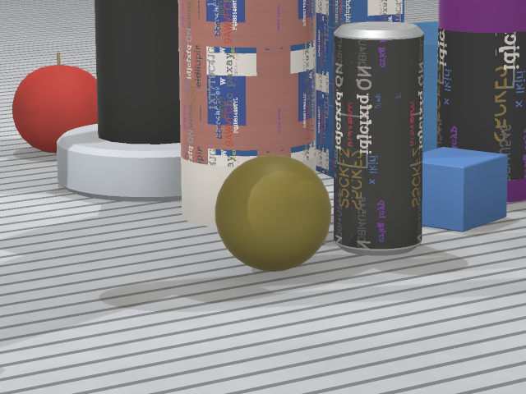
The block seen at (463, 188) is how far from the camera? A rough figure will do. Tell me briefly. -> The camera is 1.15 metres from the block seen at (463, 188).
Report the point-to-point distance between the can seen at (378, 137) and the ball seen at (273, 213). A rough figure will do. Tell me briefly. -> Straight line: 0.09 metres.
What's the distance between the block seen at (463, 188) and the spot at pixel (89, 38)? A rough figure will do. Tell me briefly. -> That's roughly 1.07 metres.
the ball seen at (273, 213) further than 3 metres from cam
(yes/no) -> No
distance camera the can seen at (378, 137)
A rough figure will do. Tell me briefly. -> Roughly 1.08 metres from the viewpoint.
